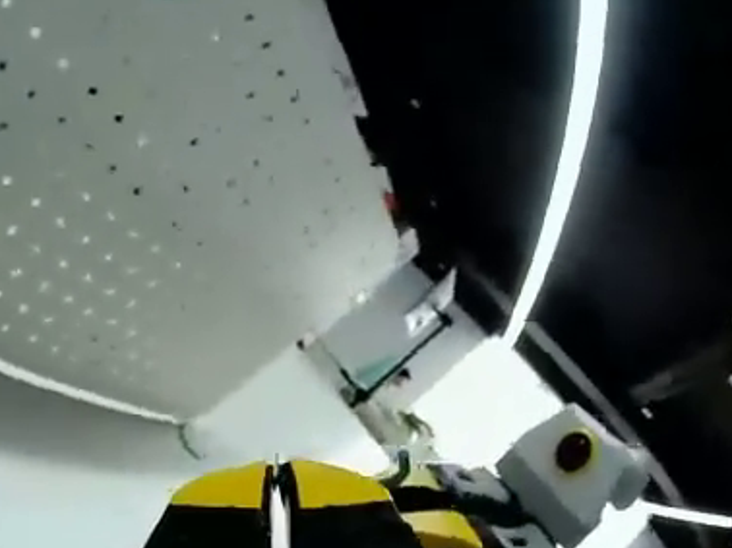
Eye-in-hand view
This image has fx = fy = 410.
Input: Report the depth value at the spot at x=558, y=107. Roughly is fine. Tell me briefly.
Output: It's 237 cm away.
Input: Where along the depth axis is the spot at x=370, y=194, counting from the camera? Roughly is fine. Tell me briefly.
Output: I'd say 42 cm.
Input: What's the camera depth reading for the spot at x=279, y=386? Roughly is fine. Tell me briefly.
Output: About 110 cm.
